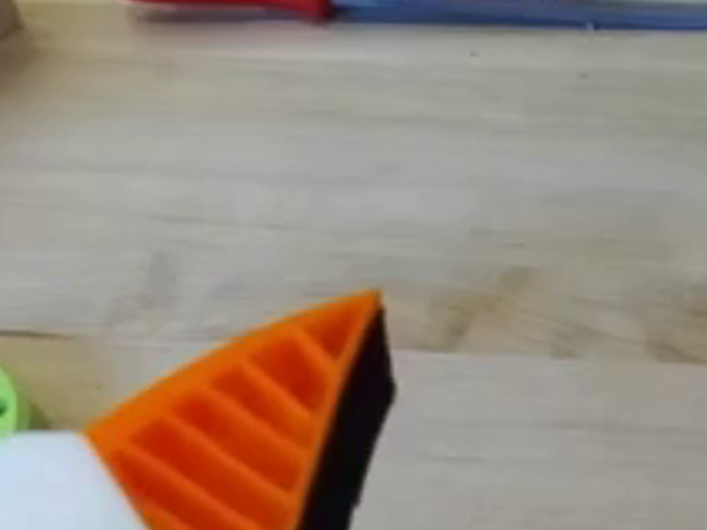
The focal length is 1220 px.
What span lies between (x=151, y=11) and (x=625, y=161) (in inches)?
10.28

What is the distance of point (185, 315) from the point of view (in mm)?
445

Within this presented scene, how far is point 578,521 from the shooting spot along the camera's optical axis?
348 mm

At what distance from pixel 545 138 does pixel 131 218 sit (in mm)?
162

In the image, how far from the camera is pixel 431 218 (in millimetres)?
467

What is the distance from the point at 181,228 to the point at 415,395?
13.1 centimetres

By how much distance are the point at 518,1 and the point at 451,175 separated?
0.129 metres

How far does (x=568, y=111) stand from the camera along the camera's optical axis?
511 mm

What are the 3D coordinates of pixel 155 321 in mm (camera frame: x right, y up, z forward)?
(-65, -19, 444)

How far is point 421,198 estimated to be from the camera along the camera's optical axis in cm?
47.7

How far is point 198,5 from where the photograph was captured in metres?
0.622

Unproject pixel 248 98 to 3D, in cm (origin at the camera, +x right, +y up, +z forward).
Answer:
(-4.3, 7.2, 55.0)

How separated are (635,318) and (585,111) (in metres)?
0.132

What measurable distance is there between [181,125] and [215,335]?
0.136 meters

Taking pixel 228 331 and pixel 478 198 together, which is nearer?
pixel 228 331

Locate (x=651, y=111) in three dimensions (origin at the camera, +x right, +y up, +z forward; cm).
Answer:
(12.4, 6.5, 50.3)

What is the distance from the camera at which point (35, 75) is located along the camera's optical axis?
1.928 ft

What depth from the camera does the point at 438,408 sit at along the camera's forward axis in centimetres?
39.2

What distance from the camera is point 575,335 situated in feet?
1.336
